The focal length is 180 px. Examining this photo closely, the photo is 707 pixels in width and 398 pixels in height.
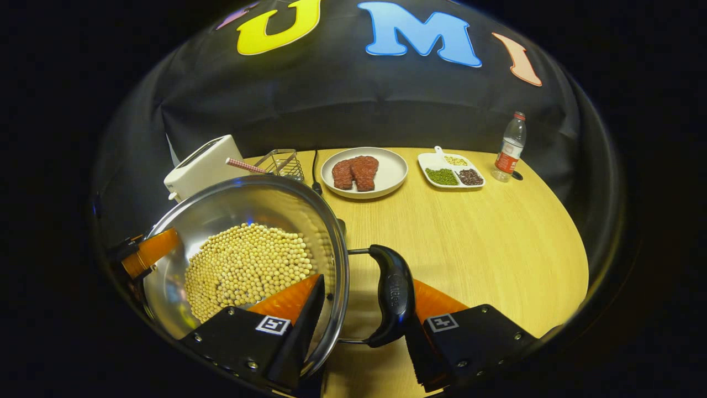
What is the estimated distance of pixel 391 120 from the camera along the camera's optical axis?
45.4cm

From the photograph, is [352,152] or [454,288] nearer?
[454,288]

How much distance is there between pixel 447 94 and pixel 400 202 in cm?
38.9

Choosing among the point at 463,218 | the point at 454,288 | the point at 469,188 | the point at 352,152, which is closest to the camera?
the point at 454,288

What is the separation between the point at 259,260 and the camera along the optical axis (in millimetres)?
168

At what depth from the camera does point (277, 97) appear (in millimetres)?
402

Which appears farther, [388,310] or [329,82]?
[329,82]

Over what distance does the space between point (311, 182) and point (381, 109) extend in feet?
0.998

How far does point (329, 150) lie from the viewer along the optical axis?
0.545 meters

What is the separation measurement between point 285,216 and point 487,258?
0.319 metres

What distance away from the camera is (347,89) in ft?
1.286

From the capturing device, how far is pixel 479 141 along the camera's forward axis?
1.478ft

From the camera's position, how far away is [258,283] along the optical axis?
0.485 ft

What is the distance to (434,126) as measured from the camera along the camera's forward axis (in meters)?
0.447

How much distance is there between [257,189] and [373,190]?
21.3 cm

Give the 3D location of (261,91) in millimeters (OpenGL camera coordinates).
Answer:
(-283, 387, -378)

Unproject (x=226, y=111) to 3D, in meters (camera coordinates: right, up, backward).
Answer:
(-0.413, 0.336, -0.383)

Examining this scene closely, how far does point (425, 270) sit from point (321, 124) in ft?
1.645

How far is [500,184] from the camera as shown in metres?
0.352

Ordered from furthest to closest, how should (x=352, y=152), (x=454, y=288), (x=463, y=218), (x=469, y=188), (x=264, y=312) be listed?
(x=352, y=152)
(x=469, y=188)
(x=463, y=218)
(x=454, y=288)
(x=264, y=312)

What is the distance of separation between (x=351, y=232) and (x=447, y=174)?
280mm

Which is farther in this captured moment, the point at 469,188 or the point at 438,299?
the point at 469,188

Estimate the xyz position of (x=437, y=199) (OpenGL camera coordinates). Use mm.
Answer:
(174, 10, -343)
